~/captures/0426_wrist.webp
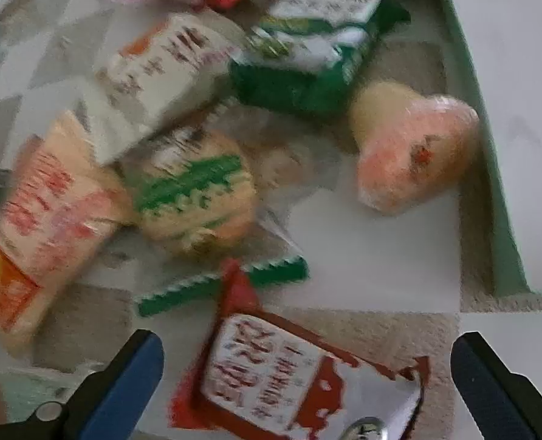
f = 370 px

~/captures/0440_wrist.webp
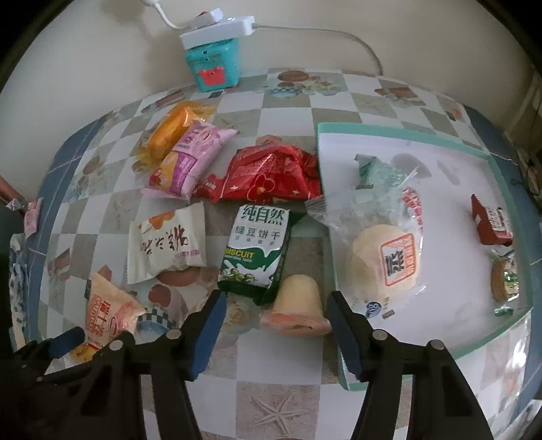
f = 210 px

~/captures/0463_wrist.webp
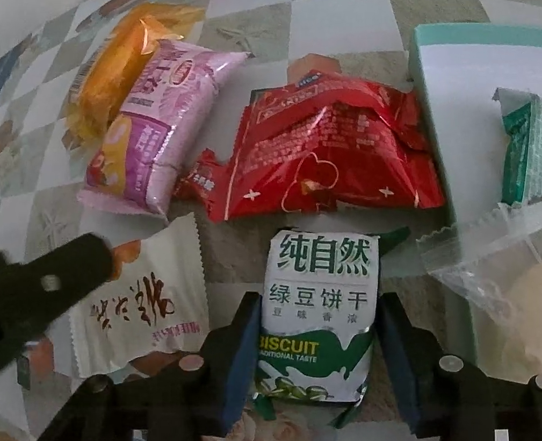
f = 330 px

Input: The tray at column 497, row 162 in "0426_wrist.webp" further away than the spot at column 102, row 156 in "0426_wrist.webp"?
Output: no
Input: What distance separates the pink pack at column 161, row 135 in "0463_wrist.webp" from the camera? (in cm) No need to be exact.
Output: 14cm
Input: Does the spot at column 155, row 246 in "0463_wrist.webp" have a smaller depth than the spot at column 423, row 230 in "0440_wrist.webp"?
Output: yes
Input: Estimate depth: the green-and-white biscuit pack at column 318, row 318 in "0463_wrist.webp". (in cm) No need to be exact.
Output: 11cm
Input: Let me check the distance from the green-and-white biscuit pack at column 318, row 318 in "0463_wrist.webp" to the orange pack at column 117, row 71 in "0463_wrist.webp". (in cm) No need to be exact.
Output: 17cm
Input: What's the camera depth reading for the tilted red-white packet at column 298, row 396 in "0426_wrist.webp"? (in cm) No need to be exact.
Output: 10cm
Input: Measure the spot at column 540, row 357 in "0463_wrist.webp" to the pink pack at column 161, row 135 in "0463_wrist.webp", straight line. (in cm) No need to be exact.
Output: 17cm
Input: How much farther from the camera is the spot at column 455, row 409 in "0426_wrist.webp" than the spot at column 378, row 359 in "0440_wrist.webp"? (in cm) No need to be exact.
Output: 5cm
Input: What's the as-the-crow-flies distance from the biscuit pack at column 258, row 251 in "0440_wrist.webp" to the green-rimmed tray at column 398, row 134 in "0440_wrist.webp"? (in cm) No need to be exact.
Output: 20cm
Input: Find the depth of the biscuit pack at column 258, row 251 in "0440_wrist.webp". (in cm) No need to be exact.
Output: 15cm
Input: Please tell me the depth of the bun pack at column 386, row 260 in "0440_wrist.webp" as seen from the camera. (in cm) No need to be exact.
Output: 11cm
